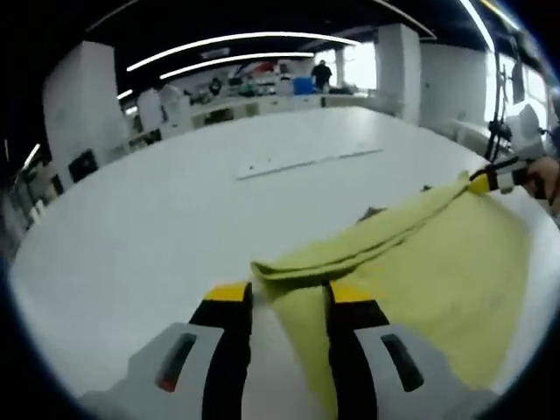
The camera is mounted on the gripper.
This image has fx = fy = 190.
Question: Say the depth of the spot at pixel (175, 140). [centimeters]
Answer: 59.7cm.

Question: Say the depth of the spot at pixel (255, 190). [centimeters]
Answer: 23.6cm.

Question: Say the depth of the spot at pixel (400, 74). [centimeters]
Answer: 265.0cm.

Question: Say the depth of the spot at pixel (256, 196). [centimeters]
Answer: 22.4cm.

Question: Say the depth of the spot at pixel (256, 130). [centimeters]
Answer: 51.1cm.

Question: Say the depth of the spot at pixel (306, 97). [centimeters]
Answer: 196.1cm.

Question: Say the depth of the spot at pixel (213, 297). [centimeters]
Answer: 8.7cm.

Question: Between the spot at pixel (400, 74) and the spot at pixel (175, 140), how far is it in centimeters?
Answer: 435.1cm.

